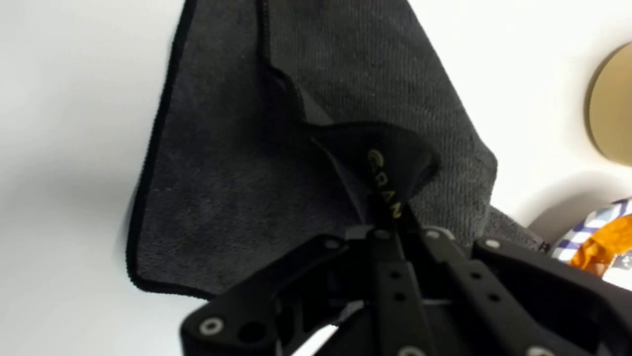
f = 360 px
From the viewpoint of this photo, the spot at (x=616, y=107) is 24 cm away.
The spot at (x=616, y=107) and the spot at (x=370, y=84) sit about 18 cm from each other.
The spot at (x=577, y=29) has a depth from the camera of 25 cm.
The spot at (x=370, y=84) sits 20 cm from the camera.
